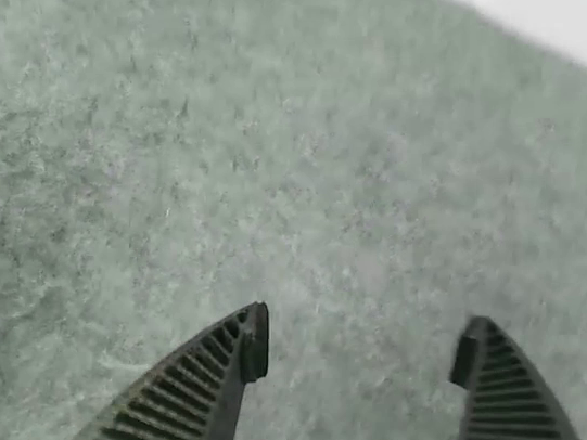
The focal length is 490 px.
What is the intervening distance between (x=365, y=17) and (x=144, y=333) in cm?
28.4

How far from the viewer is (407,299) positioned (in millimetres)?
277

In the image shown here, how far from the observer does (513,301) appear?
292 mm

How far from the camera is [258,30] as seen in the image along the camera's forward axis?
0.349 metres

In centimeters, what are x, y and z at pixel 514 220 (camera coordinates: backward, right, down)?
(-32.1, 14.7, 0.0)

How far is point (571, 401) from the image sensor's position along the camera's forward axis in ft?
0.881

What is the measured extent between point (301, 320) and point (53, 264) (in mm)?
126

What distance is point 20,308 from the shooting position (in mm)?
234

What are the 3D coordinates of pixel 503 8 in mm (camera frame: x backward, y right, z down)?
(-406, 175, -176)

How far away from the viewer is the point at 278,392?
23.9cm

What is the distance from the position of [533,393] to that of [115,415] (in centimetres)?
7.6

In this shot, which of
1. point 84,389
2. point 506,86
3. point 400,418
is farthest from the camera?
point 506,86

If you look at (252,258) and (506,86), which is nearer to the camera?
(252,258)

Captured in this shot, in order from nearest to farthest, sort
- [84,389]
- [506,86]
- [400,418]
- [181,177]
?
[84,389], [400,418], [181,177], [506,86]

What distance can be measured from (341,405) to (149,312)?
10.6 centimetres

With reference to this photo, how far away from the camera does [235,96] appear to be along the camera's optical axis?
1.044 feet

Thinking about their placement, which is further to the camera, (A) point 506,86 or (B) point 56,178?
(A) point 506,86

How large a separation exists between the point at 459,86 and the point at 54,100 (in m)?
0.276

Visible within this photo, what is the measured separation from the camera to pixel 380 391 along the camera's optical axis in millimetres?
250

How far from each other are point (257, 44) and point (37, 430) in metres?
0.263

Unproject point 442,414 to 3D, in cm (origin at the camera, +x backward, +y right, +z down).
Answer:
(-25.1, 7.8, 10.2)

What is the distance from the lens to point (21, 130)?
275 mm

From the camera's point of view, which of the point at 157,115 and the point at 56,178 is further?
the point at 157,115
